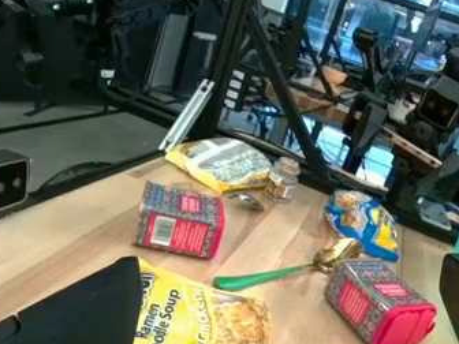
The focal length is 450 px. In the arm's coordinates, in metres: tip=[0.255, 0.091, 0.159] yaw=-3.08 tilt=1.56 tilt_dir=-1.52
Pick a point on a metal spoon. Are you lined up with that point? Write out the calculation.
Metal spoon: pixel (323, 262)
Going straight down, the gripper lands: below the image
Gap right in the image ≈ 0.107 m
Gap up in the image ≈ 0.344 m
Image right, in the arm's axes = (cos(yaw), sin(yaw)) = (cos(-3.08), sin(-3.08)) = (-0.998, -0.062)
Image up, in the arm's axes = (-sin(yaw), cos(yaw)) = (0.062, -0.998)
Move = gap right * image right + gap up * image up = 0.107 * (-0.998, -0.062) + 0.344 * (0.062, -0.998) = (-0.085, -0.350) m
Target = tip + move = (0.255, 0.091) + (-0.085, -0.350) = (0.170, -0.259) m
Length of the move = sqrt((-0.085)^2 + (-0.350)^2) = 0.360 m
Lined up (within 0.02 m)? 0.360 >= 0.02, so no
